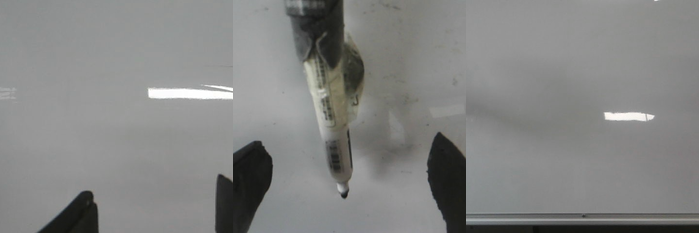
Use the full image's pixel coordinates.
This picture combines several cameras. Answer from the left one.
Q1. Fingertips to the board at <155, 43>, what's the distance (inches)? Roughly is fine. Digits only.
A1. 12

